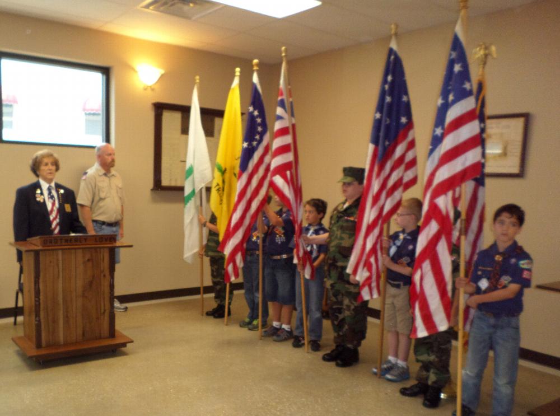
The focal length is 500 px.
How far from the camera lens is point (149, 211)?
5.54 metres

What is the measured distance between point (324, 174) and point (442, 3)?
2.27 m

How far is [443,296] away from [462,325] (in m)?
0.17

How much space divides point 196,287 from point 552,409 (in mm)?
4060

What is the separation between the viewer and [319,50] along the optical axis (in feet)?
18.4

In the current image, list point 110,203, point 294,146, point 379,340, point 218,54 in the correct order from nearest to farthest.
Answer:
point 379,340, point 294,146, point 110,203, point 218,54

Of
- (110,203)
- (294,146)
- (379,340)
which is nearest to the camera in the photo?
(379,340)

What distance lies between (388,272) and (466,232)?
0.61 m

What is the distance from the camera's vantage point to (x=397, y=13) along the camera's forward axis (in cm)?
424

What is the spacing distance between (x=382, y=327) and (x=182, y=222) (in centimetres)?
313

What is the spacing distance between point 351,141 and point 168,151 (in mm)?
2048

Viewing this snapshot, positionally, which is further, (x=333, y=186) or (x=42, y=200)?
(x=333, y=186)

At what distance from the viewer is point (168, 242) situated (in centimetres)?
570

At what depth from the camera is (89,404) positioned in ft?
9.62

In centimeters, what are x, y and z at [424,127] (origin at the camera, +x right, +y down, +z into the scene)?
(136, -75, 467)

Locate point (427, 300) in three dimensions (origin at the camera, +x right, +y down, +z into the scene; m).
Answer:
(0.79, 0.50, 2.68)

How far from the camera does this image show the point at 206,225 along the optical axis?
480cm

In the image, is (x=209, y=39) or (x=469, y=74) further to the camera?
(x=209, y=39)

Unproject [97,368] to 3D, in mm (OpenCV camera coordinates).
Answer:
(-1287, 1132, 3510)

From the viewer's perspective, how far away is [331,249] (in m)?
3.60

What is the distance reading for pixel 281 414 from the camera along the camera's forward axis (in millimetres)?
2867

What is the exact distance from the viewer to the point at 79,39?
4953 mm

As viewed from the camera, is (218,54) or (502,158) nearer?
(502,158)
